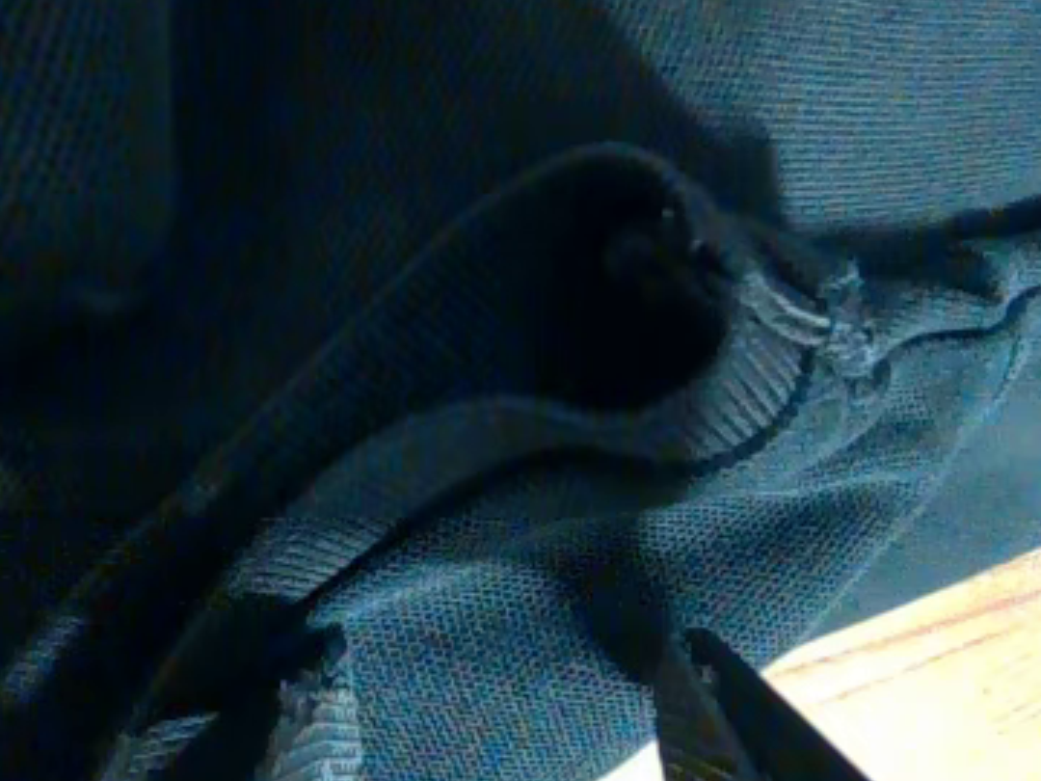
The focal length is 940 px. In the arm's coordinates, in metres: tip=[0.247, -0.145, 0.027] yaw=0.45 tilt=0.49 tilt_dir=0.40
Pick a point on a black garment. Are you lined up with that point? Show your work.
Black garment: pixel (157, 319)
Going straight down, the gripper lands at: (440, 592)
Error right in the image ≈ -0.025 m
Error up in the image ≈ 0.036 m
Image right, in the arm's axes = (cos(yaw), sin(yaw)) = (cos(0.45), sin(0.45)) = (0.900, 0.435)
Image up, in the arm's axes = (-sin(yaw), cos(yaw)) = (-0.435, 0.900)
Move = error right × image right + error up × image up = -0.025 × (0.900, 0.435) + 0.036 × (-0.435, 0.900) = (-0.038, 0.022) m
Goal = tip + move = (0.247, -0.145) + (-0.038, 0.022) = (0.209, -0.123) m
Length of the move = √((-0.038)² + 0.022²) = 0.044 m
Lined up (within 0.02 m)? 0.044 ≥ 0.02, so no
